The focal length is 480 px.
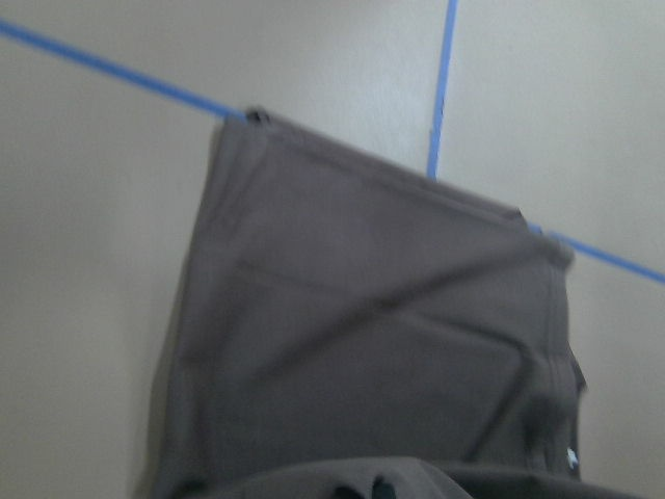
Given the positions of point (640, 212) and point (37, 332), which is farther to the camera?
point (640, 212)

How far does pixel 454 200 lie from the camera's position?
43.3cm

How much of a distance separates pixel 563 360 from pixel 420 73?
0.966ft

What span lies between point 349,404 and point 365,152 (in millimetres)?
205

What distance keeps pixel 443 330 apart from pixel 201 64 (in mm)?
286

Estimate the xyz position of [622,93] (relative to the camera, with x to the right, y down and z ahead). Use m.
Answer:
(0.336, -0.185, 0.558)

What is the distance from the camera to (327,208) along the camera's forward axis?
38.5 cm

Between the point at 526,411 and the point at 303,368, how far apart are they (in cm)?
20.1

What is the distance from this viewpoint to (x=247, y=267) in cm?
35.2

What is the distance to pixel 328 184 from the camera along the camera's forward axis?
390 millimetres

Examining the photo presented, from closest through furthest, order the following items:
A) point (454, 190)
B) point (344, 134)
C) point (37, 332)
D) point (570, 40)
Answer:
point (37, 332) < point (344, 134) < point (454, 190) < point (570, 40)

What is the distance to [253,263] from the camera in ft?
1.161

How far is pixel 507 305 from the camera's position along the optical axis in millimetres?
428

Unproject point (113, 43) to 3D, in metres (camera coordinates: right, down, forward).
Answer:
(-0.161, -0.153, 0.353)

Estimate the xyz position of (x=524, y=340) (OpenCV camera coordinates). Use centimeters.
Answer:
(16.9, 7.8, 42.6)

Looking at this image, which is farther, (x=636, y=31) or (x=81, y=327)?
(x=636, y=31)

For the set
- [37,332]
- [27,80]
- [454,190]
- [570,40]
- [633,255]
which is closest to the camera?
[37,332]

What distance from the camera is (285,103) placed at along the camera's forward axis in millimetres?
393

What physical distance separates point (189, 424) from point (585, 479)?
13.38 inches

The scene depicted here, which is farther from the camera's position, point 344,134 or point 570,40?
point 570,40

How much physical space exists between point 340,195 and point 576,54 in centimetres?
35.4

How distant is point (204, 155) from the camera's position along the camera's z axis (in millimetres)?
359

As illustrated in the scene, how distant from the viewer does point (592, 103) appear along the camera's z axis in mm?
534
